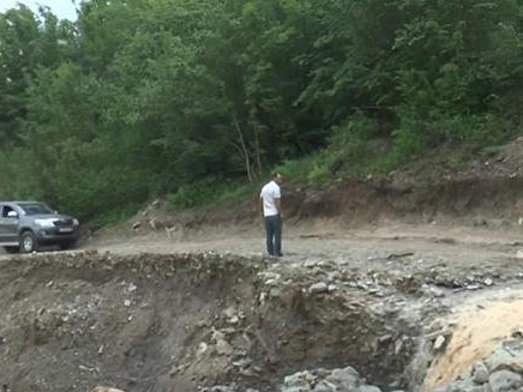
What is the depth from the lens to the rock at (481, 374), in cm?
872.3
